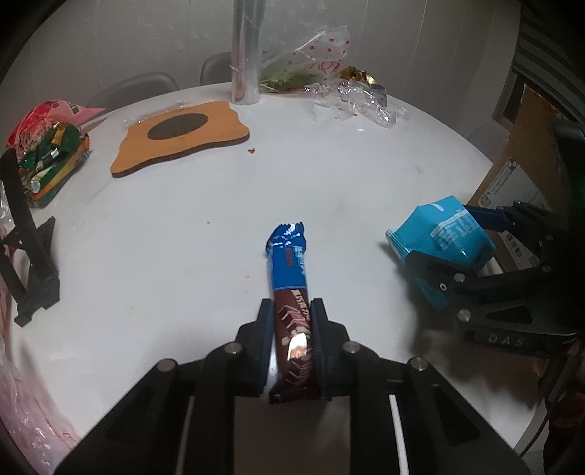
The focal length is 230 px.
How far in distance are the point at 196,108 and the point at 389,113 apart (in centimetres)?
38.1

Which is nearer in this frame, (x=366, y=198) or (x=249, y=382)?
(x=249, y=382)

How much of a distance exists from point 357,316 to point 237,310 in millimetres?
75

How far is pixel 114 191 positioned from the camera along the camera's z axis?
0.603ft

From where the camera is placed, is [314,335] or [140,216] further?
[140,216]

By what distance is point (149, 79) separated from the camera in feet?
1.560

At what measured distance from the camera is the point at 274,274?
5.16 inches

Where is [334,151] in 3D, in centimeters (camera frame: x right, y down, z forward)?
(5.2, -11.7, 25.3)

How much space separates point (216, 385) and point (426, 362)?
0.234ft

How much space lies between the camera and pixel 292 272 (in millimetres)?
129

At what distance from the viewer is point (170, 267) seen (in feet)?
0.463

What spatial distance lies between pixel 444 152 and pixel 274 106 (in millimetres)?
329

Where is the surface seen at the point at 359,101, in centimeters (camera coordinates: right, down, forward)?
(13.2, -28.5, 35.6)

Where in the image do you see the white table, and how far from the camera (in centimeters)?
[329,175], 21.9 centimeters

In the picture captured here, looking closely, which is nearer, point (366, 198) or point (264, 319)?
point (264, 319)

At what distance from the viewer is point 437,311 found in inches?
5.42

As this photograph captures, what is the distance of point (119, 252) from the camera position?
14.2 cm

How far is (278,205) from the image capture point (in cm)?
18.6
